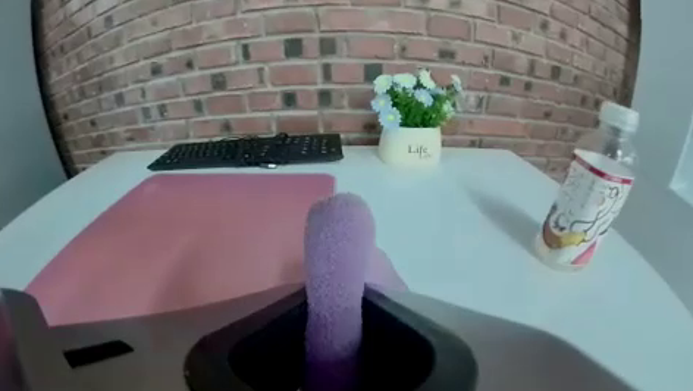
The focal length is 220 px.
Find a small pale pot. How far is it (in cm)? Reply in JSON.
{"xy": [404, 147], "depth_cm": 40.2}
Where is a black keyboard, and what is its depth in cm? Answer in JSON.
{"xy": [323, 147], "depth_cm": 44.8}
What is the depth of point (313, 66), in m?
0.476
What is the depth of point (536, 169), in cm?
40.6
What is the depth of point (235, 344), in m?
0.052
